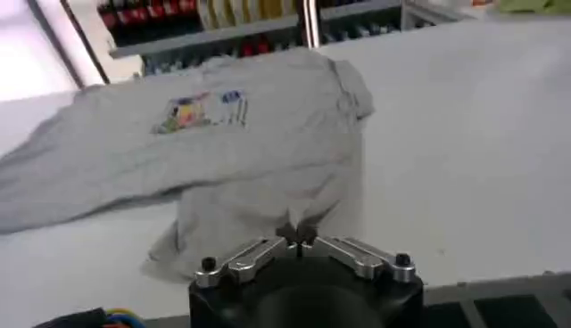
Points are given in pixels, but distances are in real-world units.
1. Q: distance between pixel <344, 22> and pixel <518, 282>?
about 1539 millimeters
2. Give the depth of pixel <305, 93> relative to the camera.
about 488 millimeters
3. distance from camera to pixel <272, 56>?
about 666 millimeters
